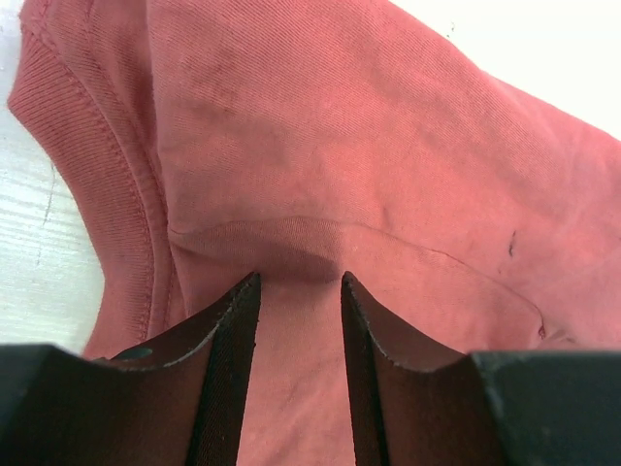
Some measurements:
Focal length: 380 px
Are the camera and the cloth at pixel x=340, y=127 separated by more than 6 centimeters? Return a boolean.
true
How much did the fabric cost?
I can't tell the fabric's price from a photo.
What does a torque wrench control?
How tightly a fastener is turned
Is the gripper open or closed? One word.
Open
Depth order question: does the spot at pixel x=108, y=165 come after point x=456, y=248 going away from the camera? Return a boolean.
false
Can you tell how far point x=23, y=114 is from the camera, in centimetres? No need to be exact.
10 centimeters
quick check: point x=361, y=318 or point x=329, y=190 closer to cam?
point x=361, y=318
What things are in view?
A reddish-pink piece of fabric on a pale surface, with two black gripper fingers in front.
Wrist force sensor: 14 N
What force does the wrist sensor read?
14 N
